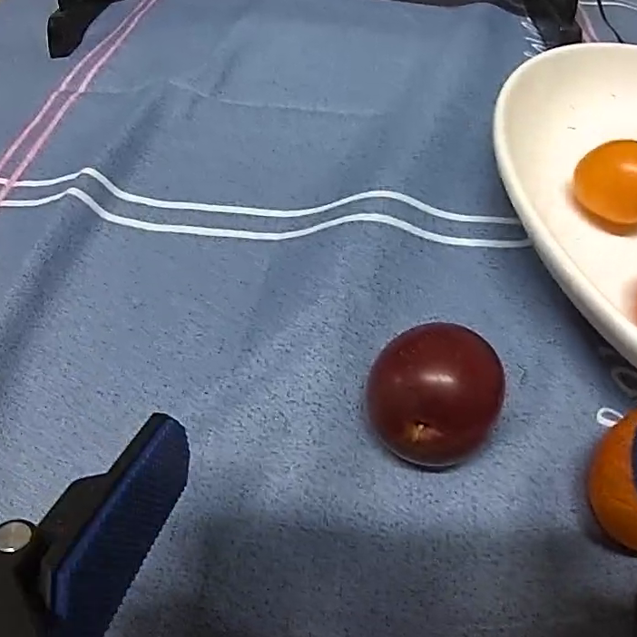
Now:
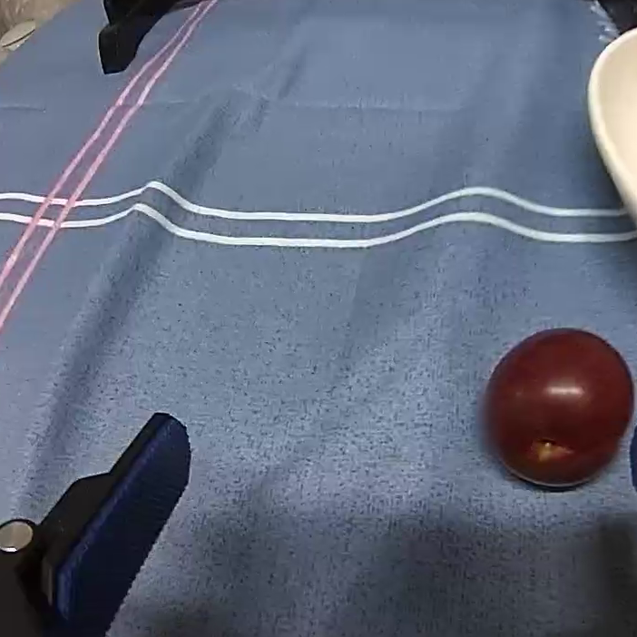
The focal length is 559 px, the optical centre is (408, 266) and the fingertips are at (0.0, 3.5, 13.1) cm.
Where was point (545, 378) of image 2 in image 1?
[420, 366]
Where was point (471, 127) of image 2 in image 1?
[386, 132]
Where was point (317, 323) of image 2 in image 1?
[226, 307]
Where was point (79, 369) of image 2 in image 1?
[10, 339]
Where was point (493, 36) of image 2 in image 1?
[421, 46]
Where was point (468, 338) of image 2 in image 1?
[361, 327]
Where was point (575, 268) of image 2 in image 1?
[468, 270]
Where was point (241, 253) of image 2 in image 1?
[163, 239]
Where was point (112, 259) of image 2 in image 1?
[45, 239]
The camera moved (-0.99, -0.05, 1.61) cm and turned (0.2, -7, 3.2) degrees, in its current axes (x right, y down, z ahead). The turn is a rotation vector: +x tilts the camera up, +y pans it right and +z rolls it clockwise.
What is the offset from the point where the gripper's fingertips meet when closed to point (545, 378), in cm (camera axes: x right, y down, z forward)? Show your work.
Match in image 1: (420, 366)
Lens distortion: too large to triangulate
Depth by eye ≈ 12.3 cm
Right of the camera ≈ 3.1 cm
Down from the camera ≈ 2.6 cm
From the fingertips = (right, down, depth) − fingertips = (3.1, 2.6, 12.3) − (0.0, 3.5, 13.1) = (3.1, -0.9, -0.8) cm
Between the fingers? maybe
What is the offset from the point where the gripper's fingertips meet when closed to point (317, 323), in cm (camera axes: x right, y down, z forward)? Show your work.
Match in image 1: (226, 307)
Lens distortion: too large to triangulate
Depth by eye ≈ 17.1 cm
Right of the camera = (x − centre x) × depth ÷ focal length = (317 − 408) × 17.1 ÷ 559 = -2.8 cm
Down from the camera = (y − centre y) × depth ÷ focal length = (323 − 266) × 17.1 ÷ 559 = 1.7 cm
From the fingertips = (right, down, depth) − fingertips = (-2.8, 1.7, 17.1) − (0.0, 3.5, 13.1) = (-2.8, -1.8, 4.0) cm
Between the fingers? no
